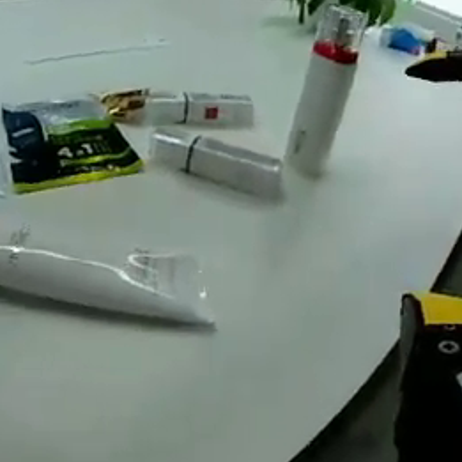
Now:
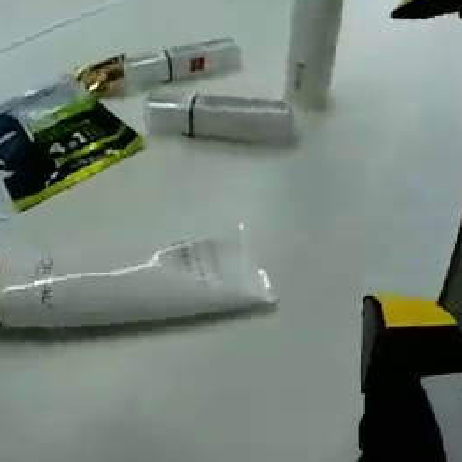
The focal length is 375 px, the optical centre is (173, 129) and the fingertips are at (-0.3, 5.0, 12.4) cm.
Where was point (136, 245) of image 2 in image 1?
[109, 245]
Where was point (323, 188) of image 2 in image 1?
[293, 243]
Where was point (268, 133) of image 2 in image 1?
[257, 185]
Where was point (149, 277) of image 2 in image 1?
[108, 272]
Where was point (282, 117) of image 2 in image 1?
[271, 173]
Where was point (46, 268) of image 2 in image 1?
[21, 237]
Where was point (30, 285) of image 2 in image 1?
[2, 248]
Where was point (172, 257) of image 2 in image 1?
[136, 263]
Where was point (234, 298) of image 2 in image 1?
[179, 310]
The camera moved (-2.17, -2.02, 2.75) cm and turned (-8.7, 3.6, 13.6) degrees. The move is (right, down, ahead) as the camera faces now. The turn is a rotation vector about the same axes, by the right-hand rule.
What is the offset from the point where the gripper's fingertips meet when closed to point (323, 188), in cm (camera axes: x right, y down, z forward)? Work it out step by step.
In image 1: (293, 243)
Lens distortion: large, but it has little effect on this depth
With the camera's turn undone = (293, 243) rotated by (8.7, -3.6, -13.6) degrees = (280, 155)
Parallax in x = 280 − 323 = -43 px
Pixels from centre = 280 − 173 = 107 px
Depth = (focal length × move right − pixels from centre × move ahead) / parallax = (375 × (-2.17) − 107 × 2.75) / (-43) = (-813.75 − 294.25) / (-43) = -1108 / (-43) = 25.8 cm
Right of the camera ≈ 11.0 cm
Down from the camera ≈ 4.3 cm
From the fingertips = (right, down, depth) − fingertips = (11.0, 4.3, 25.8) − (-0.3, 5.0, 12.4) = (11.3, -0.7, 13.4) cm
Would the fingertips close on that exact spot? no
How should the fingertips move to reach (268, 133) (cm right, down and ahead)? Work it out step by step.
In image 1: (257, 185)
Lens distortion: small
With the camera's turn undone = (257, 185) rotated by (8.7, -3.6, -13.6) degrees = (236, 110)
Parallax in x = 236 − 268 = -32 px
Pixels from centre = 236 − 173 = 63 px
Depth = (focal length × move right − pixels from centre × move ahead) / parallax = (375 × (-2.17) − 63 × 2.75) / (-32) = (-813.75 − 173.25) / (-32) = -987 / (-32) = 30.8 cm
Right of the camera ≈ 8.0 cm
Down from the camera ≈ 0.3 cm
From the fingertips = (right, down, depth) − fingertips = (8.0, 0.3, 30.8) − (-0.3, 5.0, 12.4) = (8.3, -4.7, 18.4) cm
Would the fingertips close on that exact spot? no
